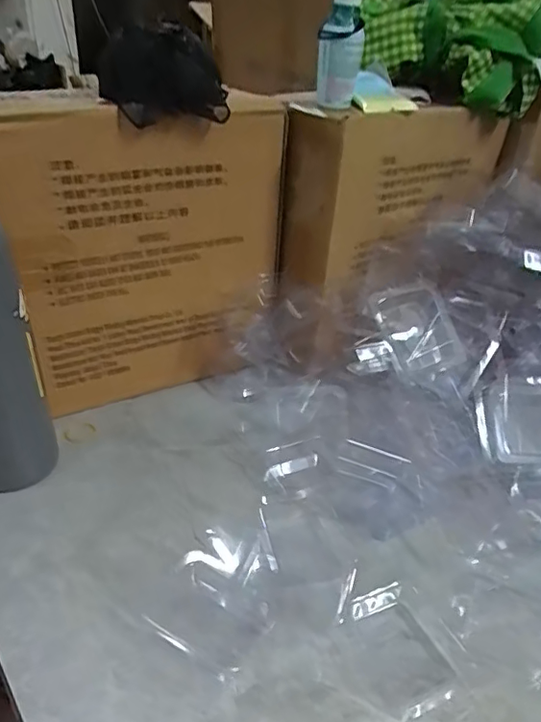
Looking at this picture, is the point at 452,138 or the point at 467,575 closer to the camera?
the point at 467,575

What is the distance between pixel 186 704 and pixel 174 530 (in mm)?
147

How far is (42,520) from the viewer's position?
43.4 centimetres

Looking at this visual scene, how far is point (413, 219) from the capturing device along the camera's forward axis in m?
0.647

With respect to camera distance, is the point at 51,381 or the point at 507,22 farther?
the point at 507,22

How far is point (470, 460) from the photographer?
0.497 m

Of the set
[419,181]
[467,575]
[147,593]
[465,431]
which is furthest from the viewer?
[419,181]

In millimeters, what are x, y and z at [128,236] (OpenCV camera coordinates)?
(-130, -108, 514)

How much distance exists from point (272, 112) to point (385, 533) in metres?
0.393

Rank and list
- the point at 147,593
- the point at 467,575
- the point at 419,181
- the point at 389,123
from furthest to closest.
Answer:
the point at 419,181, the point at 389,123, the point at 467,575, the point at 147,593

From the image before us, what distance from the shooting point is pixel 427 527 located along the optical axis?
461 mm

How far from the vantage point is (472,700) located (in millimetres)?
325

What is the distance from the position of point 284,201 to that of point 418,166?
14.9 centimetres

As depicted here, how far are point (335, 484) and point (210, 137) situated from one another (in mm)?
325

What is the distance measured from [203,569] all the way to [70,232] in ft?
1.008

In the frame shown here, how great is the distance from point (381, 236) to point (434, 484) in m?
0.281

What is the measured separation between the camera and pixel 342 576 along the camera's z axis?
1.303ft

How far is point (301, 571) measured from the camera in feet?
1.327

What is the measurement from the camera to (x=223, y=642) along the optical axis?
349 millimetres

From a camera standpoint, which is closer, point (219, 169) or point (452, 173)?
point (219, 169)

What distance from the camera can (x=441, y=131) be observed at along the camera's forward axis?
24.21 inches

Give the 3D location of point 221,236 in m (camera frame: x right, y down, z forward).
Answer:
(-0.049, -0.118, 0.567)

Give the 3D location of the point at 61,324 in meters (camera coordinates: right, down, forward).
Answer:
(-0.196, -0.030, 0.514)
